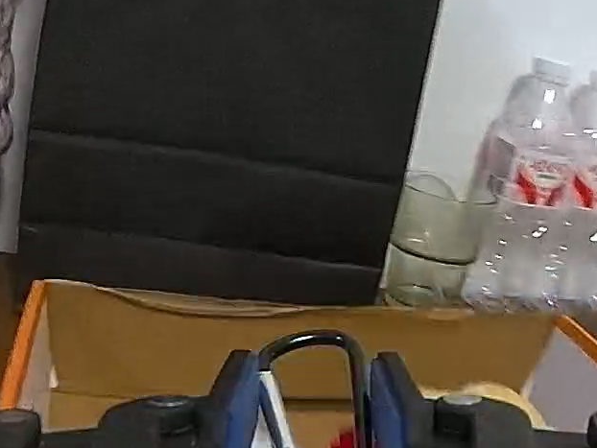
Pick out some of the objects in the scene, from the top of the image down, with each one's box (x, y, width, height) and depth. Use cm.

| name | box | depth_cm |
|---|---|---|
| clear plastic bottle | [464, 59, 109, 248] | 58.1 |
| clear drinking glass | [384, 172, 111, 134] | 57.9 |

